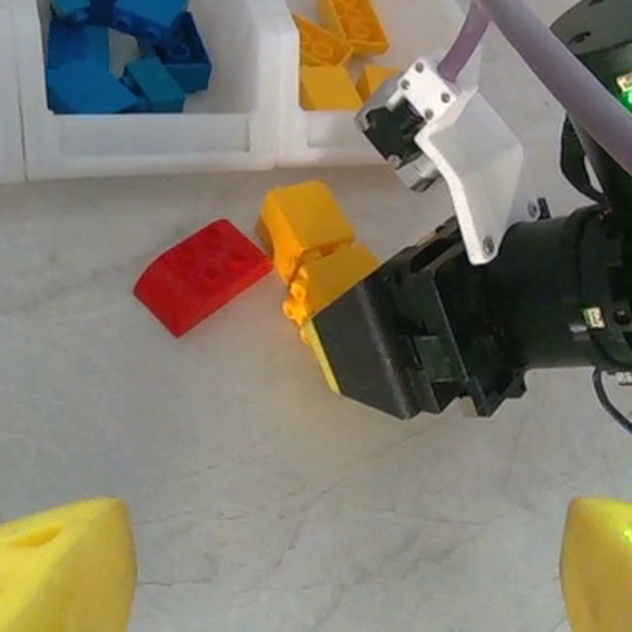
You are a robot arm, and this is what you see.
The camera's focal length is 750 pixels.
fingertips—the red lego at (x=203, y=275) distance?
25.8 cm
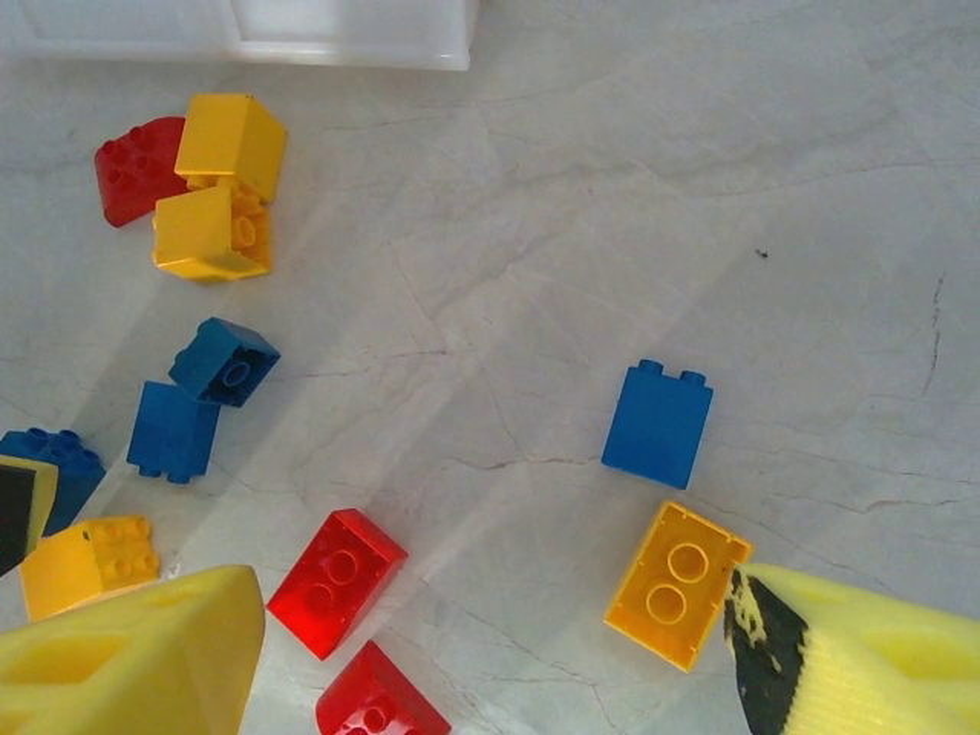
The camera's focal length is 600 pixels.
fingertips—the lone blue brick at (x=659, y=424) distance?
14.2 cm
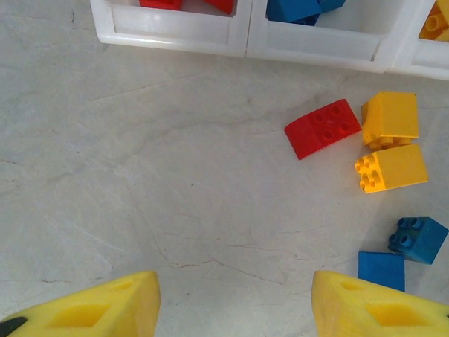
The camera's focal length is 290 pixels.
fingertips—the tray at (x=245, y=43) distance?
20.0 cm
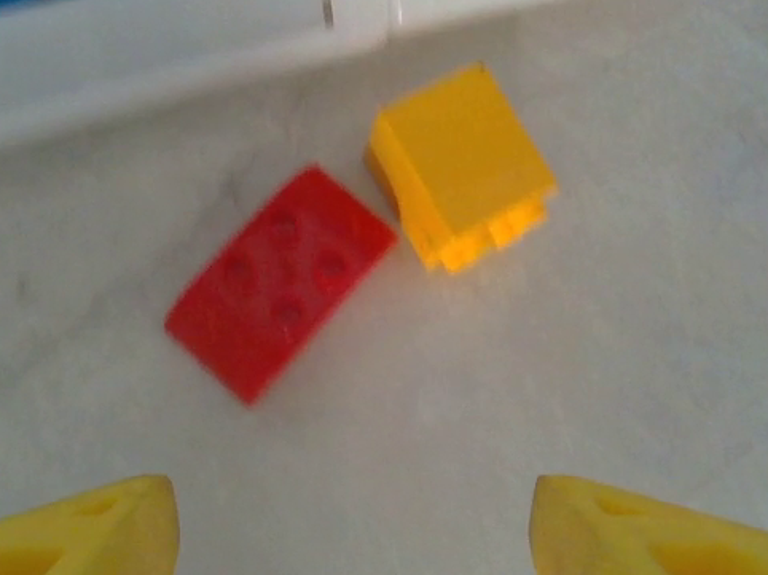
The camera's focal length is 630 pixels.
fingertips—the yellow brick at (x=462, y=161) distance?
9.2 cm
